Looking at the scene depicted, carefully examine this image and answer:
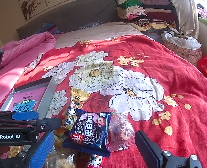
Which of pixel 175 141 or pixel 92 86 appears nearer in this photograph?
pixel 175 141

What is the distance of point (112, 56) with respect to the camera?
1.333ft

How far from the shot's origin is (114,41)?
0.59 meters

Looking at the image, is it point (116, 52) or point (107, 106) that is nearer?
point (107, 106)

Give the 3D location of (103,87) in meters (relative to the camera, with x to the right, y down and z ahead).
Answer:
(0.000, 0.008, 0.257)

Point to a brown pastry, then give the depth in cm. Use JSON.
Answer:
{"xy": [121, 131], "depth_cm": 14.7}

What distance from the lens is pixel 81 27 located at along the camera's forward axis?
1.68 m

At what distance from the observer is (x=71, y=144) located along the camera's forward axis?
130mm

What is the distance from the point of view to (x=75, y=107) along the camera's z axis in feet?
0.64

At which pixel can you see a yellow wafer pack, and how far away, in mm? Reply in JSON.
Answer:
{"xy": [74, 106], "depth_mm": 195}

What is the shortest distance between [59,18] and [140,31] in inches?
57.11

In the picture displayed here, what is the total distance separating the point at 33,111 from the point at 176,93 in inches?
12.88

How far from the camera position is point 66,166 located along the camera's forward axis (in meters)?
0.11

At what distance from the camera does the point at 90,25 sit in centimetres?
160.4

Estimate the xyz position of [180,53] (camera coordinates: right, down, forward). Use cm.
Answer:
(89.5, -39.5, 100.4)

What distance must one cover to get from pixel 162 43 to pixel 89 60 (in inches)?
50.28

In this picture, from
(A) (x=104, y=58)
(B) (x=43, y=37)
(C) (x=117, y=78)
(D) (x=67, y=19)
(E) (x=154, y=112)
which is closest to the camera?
(E) (x=154, y=112)

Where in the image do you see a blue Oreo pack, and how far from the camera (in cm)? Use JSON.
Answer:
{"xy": [90, 133], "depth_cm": 13.2}

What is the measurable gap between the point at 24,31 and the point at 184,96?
103.79 inches

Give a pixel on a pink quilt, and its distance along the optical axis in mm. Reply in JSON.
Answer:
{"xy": [25, 48], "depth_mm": 697}

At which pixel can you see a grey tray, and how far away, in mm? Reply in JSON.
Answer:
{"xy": [51, 87], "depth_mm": 303}

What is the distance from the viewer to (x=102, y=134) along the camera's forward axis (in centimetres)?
12.8
